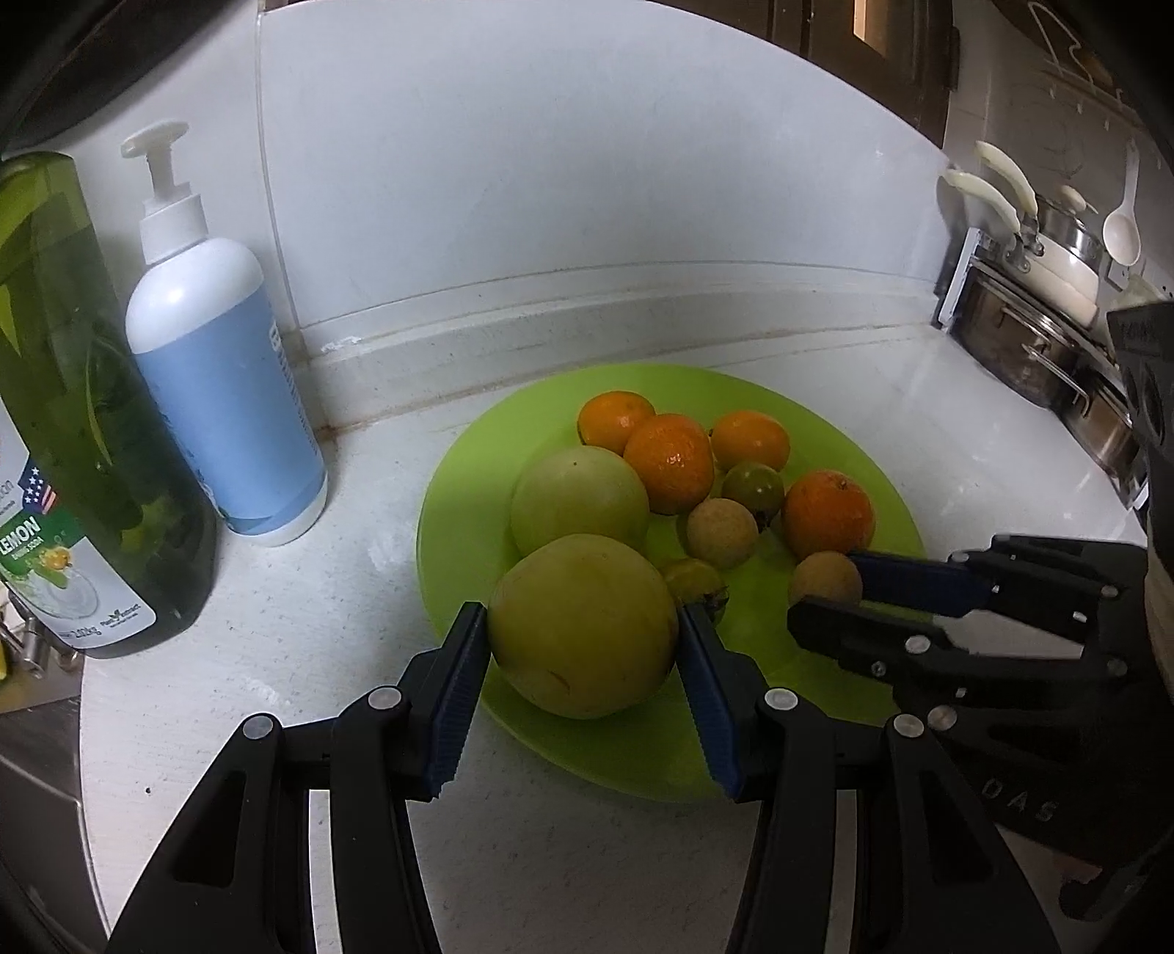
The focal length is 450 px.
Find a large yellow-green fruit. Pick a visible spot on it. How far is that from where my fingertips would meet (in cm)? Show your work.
Where the fingertips would meet: at (581, 616), depth ~ 13.1 cm
Large yellow-green fruit: at (585, 617), depth ~ 9.9 cm
Ahead = object depth - fingertip depth = 9.9 - 13.1 = -3.2 cm
Right of the fingertips ~ 0.1 cm
Down from the fingertips ~ -0.8 cm
Total distance = sqrt(ahead**2 + right**2 + down**2) = sqrt((-3.2)**2 + 0.1**2 + (-0.8)**2) = 3.3 cm
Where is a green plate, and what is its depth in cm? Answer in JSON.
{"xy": [642, 750], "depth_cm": 11.4}
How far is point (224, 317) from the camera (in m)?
0.10
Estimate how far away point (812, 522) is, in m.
0.16
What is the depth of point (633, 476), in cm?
15.8
